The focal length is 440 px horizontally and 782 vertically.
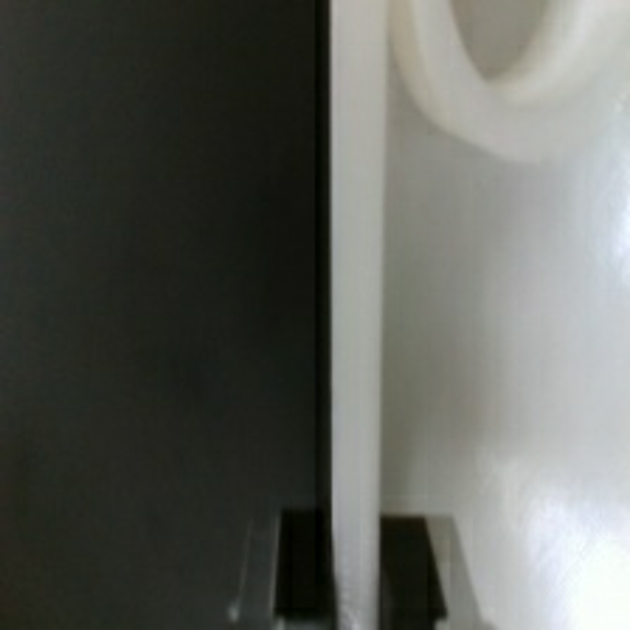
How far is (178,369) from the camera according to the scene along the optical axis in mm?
105

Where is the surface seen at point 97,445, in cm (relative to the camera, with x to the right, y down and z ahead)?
(-5.5, 1.9, 10.9)

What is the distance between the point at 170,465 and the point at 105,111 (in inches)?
1.90

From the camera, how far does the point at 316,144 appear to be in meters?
0.098

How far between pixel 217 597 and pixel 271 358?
39mm

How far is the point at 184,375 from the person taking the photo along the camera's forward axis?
10.5cm

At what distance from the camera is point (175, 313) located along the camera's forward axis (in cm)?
10.3

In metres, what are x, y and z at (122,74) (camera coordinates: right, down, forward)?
(-0.042, -0.028, 0.096)

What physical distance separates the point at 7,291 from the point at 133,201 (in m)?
0.034

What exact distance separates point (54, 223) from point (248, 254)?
0.045 meters

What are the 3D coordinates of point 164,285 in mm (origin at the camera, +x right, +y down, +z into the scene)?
(-36, -3, 102)

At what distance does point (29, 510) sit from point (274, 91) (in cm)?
8.6

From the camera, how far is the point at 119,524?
0.368ft

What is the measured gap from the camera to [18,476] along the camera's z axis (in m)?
0.112

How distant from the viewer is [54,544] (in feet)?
0.375

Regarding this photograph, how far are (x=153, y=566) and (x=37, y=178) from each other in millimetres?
59

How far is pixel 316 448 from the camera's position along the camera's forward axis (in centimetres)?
10.6

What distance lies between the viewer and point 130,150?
0.098 metres
